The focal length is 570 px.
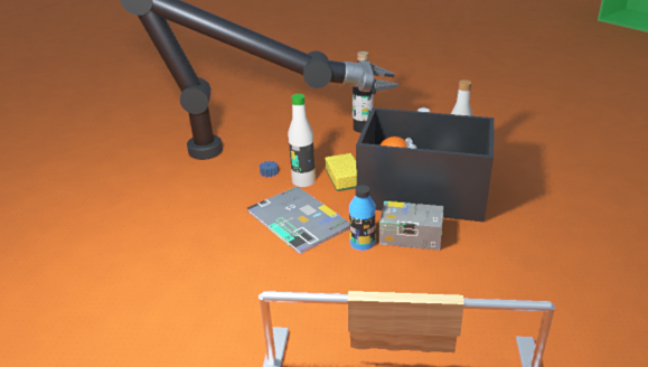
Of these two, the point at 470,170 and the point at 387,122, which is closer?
the point at 470,170

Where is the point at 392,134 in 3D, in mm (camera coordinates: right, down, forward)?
(173, -124, 1448)

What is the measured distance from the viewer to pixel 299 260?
120.7 cm

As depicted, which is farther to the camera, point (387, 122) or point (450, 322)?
point (387, 122)

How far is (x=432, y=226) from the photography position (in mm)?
1183

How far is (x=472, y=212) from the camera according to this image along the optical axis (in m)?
1.284

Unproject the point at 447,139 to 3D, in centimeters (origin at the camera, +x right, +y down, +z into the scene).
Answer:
(30.7, -11.1, 141.5)

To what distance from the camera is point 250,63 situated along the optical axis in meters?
2.203

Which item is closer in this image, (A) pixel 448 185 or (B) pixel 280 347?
(B) pixel 280 347

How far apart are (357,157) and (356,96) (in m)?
0.396

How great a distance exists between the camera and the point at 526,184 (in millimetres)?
1421

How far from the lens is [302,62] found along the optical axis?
4.746 feet

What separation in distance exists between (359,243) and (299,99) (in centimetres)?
37.1

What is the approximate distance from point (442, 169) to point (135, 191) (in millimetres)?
757

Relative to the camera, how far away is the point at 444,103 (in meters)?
1.846

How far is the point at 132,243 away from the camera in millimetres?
1281

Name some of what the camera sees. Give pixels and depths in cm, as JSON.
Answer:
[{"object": "bottle", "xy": [362, 219], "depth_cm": 118.2}, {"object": "book", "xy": [299, 219], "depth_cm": 131.4}, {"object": "sponge", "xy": [341, 171], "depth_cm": 142.7}]

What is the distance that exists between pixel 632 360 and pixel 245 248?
0.779m
